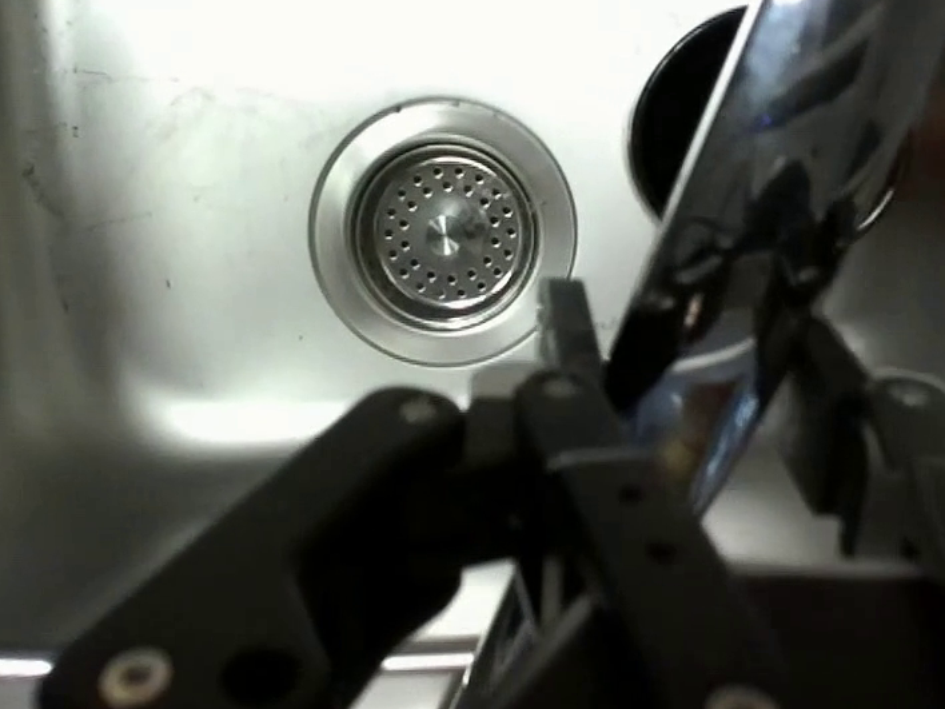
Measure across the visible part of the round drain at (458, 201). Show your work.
True span ≈ 12.2 cm
Edges: (370, 341), (512, 118)
Span in the image = √((512 − 370)² + (341 − 118)²) = 264 px
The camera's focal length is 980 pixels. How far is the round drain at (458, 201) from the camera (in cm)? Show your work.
Distance from the camera = focal length × true span / span in the image = 980 × 12.2 / 264 = 45.3 cm
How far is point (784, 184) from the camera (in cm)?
15.6
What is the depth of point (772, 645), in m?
0.08
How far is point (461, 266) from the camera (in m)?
0.45
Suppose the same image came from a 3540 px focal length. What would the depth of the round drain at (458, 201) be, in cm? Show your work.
Distance from the camera = focal length × true span / span in the image = 3540 × 12.2 / 264 = 163.6 cm
